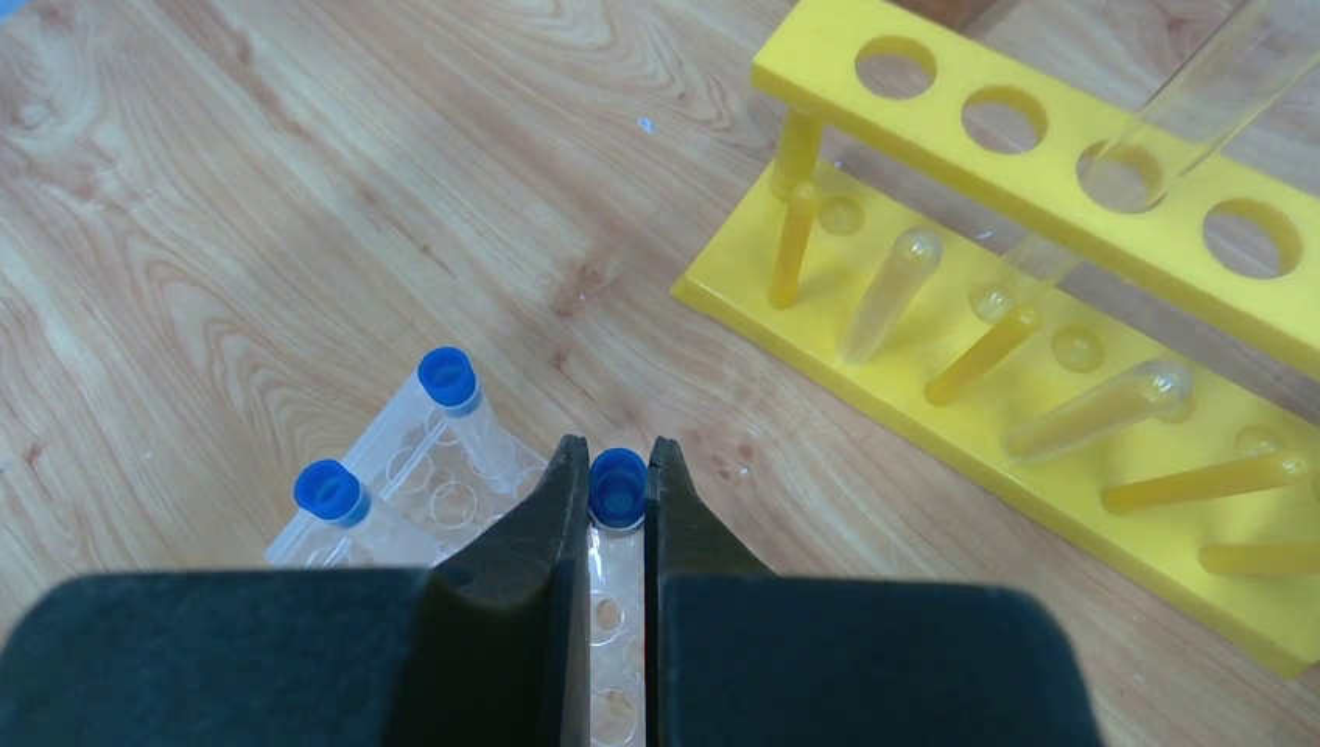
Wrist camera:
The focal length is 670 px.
<question>What's the overall length of the blue cap at (332, 497)? A rough figure will do.</question>
<answer>17mm.</answer>
<question>Looking at the picture, what's the actual width of the blue cap at (332, 497)? A rough figure will do.</question>
<answer>12mm.</answer>
